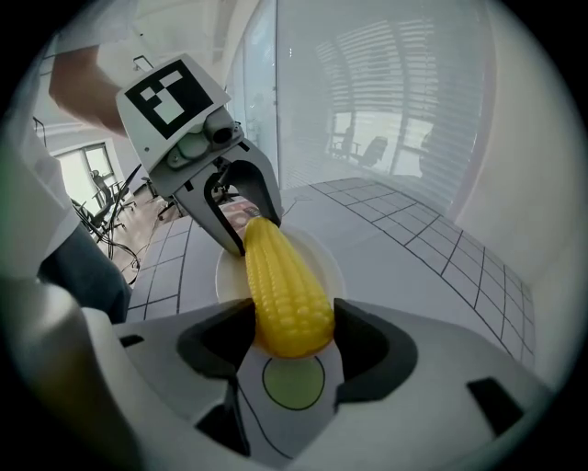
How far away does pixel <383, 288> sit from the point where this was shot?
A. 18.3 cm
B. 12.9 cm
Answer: B
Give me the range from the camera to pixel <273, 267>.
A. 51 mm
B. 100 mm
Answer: B
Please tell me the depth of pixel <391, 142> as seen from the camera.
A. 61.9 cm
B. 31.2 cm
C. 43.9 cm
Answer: B
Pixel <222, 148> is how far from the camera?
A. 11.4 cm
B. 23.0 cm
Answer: A
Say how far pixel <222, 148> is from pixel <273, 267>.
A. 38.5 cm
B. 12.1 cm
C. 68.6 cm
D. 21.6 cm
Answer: B
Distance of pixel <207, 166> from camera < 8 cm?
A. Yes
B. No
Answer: B
